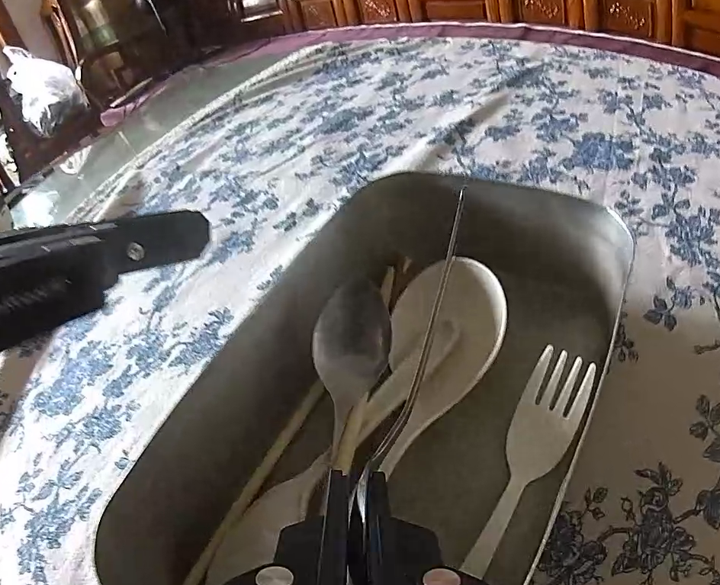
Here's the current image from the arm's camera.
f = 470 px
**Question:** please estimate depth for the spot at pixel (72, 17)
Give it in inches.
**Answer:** Approximately 52.6 in.

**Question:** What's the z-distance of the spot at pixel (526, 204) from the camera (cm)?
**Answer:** 19.1 cm.

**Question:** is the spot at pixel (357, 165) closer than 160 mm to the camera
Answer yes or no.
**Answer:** no

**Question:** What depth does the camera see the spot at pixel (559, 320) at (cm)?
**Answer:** Estimated at 19.9 cm.

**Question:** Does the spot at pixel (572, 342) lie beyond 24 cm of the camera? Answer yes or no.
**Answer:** no

